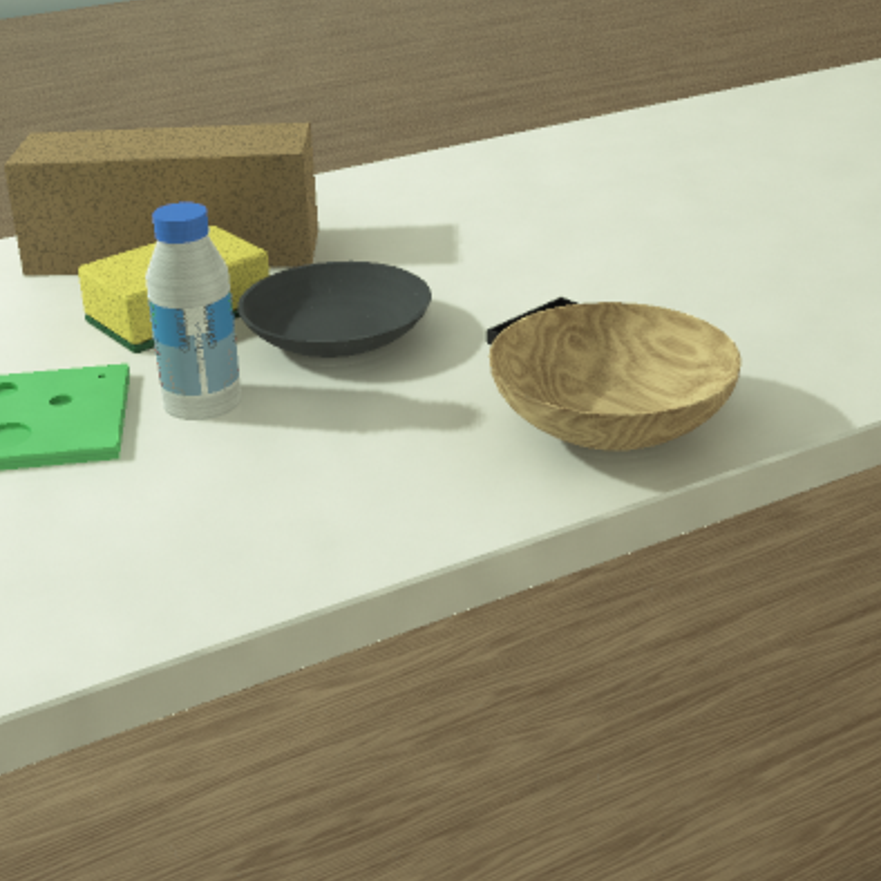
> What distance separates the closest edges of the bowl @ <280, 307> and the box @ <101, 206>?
2.2 inches
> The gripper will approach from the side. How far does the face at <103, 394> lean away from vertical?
90°
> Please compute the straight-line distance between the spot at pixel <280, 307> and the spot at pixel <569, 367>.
8.3 inches
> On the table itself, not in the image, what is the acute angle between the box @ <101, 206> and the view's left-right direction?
0°
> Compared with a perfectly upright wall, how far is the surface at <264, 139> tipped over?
90°
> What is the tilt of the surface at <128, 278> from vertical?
90°
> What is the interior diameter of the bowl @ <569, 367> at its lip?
5.3 inches
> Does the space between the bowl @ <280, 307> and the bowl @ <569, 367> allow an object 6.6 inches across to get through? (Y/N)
N
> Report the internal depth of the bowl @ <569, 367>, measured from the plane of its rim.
1.6 inches
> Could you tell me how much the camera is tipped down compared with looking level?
30°
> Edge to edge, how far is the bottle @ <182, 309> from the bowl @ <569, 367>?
5.9 inches
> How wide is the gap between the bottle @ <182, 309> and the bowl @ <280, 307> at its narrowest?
1.1 inches
